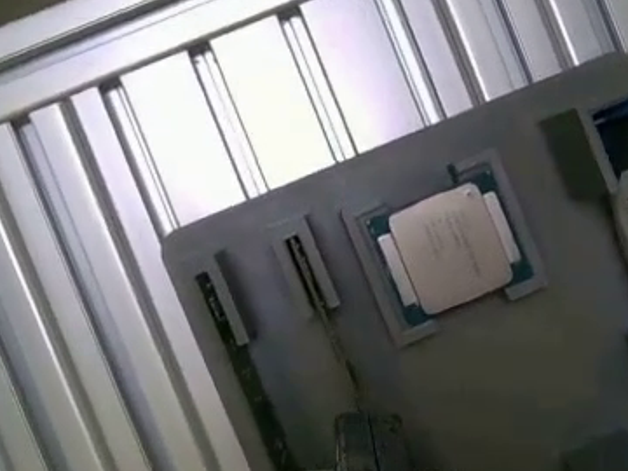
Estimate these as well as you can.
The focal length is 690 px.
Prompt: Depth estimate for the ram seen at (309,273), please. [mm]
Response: 252 mm

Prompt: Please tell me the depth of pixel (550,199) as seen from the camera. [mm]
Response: 276 mm

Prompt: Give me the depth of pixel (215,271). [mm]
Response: 254 mm

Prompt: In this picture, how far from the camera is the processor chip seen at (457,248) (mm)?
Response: 263 mm

